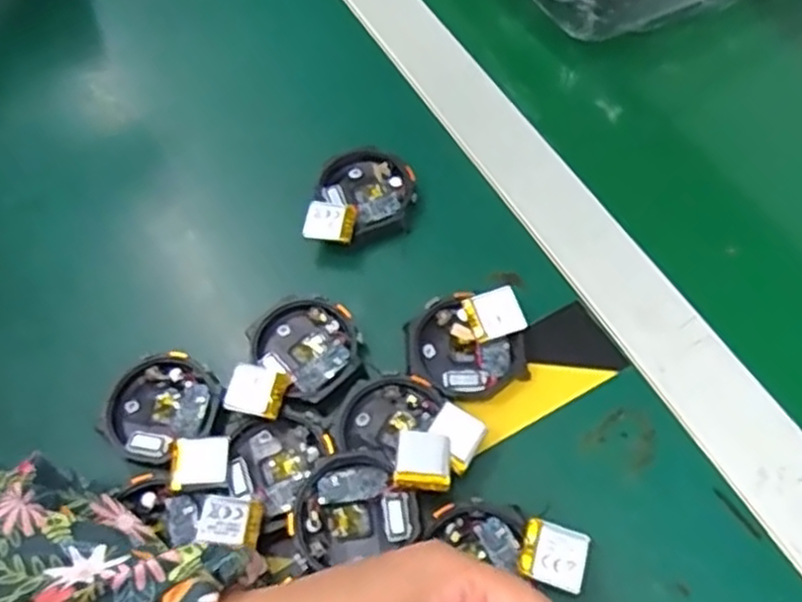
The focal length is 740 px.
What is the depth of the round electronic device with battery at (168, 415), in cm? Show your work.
Endpoints: (113, 446), (209, 369)
True size ≈ 5.3 cm
Size in the image = √((209 − 113)² + (446 − 369)²) = 123 px
Distance = focal length × true size ÷ size in the image = 740 × 5.3 ÷ 123 = 31.9 cm
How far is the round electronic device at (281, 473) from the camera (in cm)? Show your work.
Endpoints: (232, 494), (312, 415)
True size ≈ 4.7 cm
Size in the image = √((312 − 232)² + (494 − 415)²) = 112 px
Distance = focal length × true size ÷ size in the image = 740 × 4.7 ÷ 112 = 31.1 cm
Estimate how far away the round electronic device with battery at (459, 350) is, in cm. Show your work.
Endpoints: (405, 342), (524, 342)
True size ≈ 5.3 cm
Size in the image = 524 − 405 = 119 px
Distance = focal length × true size ÷ size in the image = 740 × 5.3 ÷ 119 = 33.0 cm
